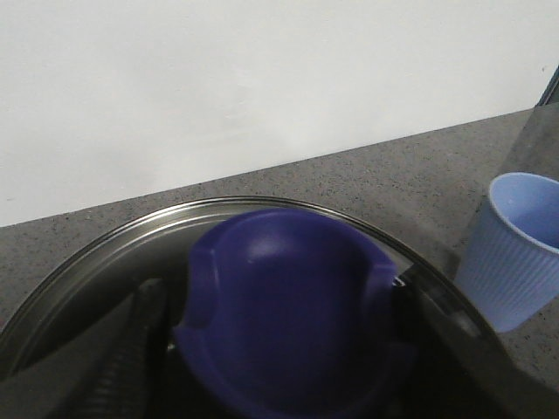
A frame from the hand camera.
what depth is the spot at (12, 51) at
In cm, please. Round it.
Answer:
Approximately 27 centimeters.
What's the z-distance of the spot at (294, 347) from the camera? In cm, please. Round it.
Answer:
Approximately 11 centimeters.
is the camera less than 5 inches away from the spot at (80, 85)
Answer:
No.
